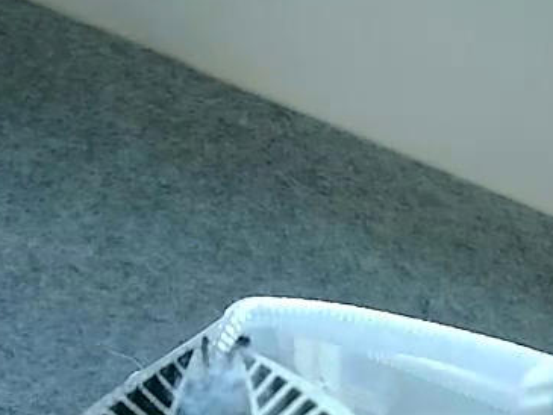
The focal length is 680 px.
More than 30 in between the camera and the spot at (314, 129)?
No

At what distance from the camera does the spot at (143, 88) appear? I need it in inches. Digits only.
17.6

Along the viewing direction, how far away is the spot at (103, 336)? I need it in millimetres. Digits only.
317

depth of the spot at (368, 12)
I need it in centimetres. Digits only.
43.6

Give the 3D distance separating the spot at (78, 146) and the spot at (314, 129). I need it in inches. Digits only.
6.5

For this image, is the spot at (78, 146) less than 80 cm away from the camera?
Yes

